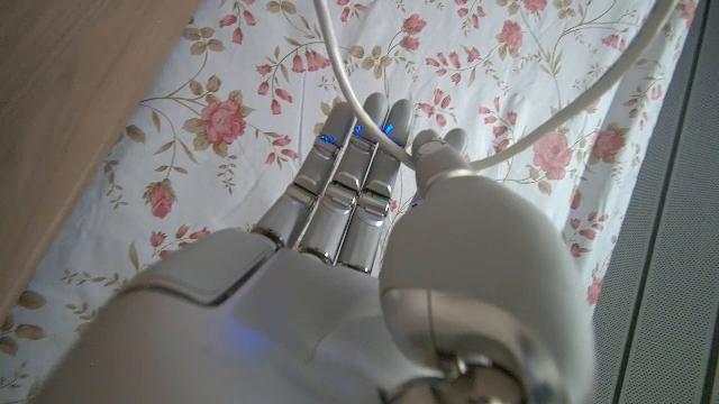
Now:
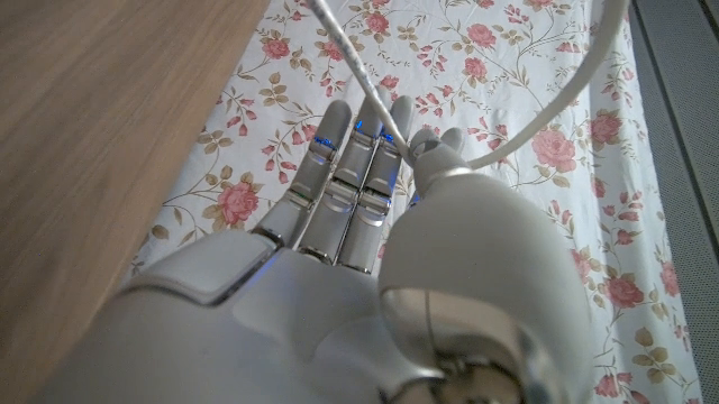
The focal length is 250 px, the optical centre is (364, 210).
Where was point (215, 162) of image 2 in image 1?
[201, 67]
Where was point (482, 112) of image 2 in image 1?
[500, 92]
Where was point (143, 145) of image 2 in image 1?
[116, 33]
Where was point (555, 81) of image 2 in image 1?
[585, 78]
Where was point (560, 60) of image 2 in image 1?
[600, 54]
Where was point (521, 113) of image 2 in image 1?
[537, 106]
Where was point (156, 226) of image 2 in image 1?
[131, 126]
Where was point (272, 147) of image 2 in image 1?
[269, 67]
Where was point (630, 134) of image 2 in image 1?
[627, 158]
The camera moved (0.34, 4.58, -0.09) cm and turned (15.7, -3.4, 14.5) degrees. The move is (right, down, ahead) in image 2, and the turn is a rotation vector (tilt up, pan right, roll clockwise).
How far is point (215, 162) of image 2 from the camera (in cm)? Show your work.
In image 1: (201, 67)
Lens distortion: small, but non-square pixels can throw off triangulation
Depth by eye ~ 38.5 cm
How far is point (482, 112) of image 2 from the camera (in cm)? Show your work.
In image 1: (500, 92)
Lens distortion: small, but non-square pixels can throw off triangulation
Depth by eye ~ 48.1 cm
